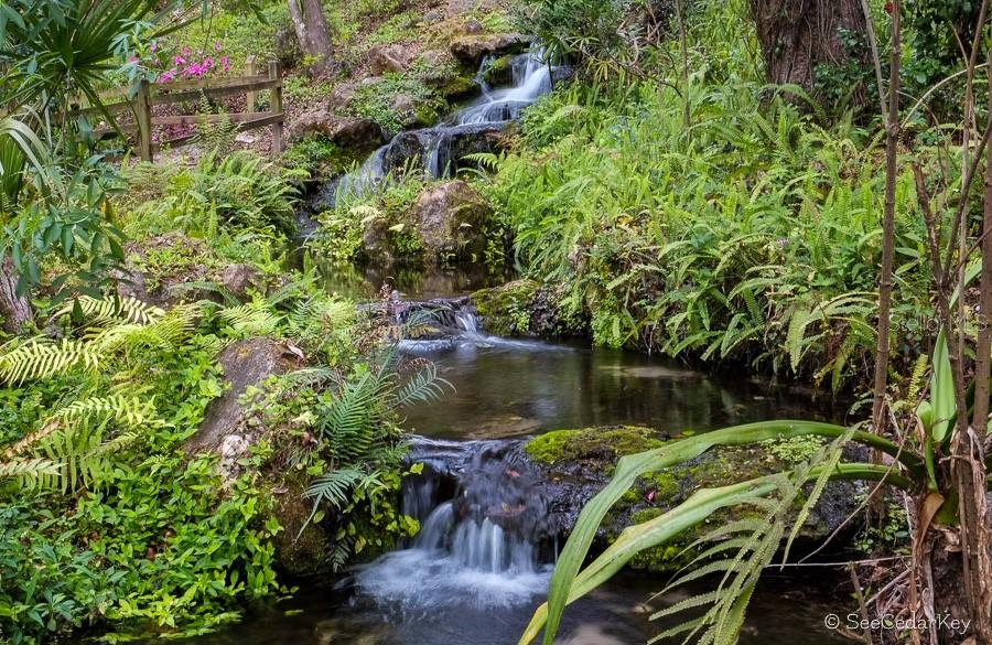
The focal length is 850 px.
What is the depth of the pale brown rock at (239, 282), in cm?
606.2
